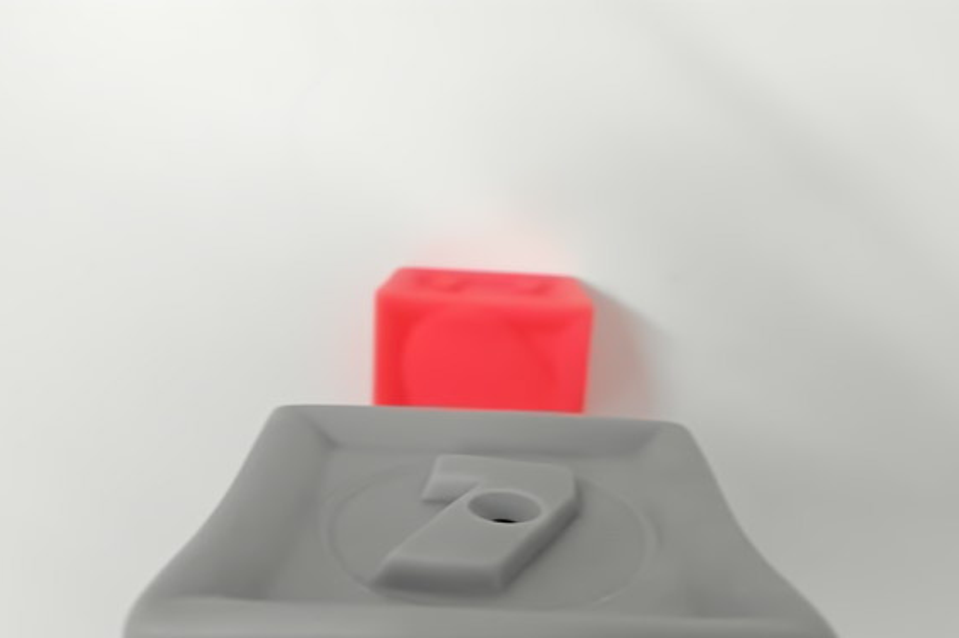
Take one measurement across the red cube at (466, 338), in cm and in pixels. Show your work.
True size: about 5.3 cm
Edge pixels: (375, 335), (587, 343)
Size in pixels = sqrt((587 - 375)^2 + (343 - 335)^2) = 212 px
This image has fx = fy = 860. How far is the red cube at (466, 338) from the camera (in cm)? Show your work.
Distance = focal length * true size / size in pixels = 860 * 5.3 / 212 = 21.5 cm
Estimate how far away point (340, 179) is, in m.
0.250
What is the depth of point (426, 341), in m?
0.213
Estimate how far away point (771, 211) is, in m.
0.253
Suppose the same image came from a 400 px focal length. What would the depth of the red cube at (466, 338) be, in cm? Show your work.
Distance = focal length * true size / size in pixels = 400 * 5.3 / 212 = 10.0 cm
